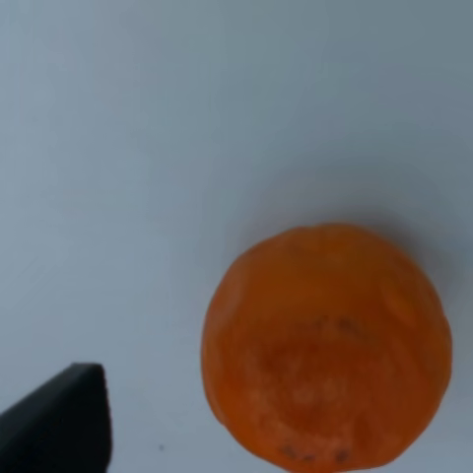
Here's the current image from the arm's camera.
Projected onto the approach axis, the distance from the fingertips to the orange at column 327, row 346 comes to 1.4 inches.
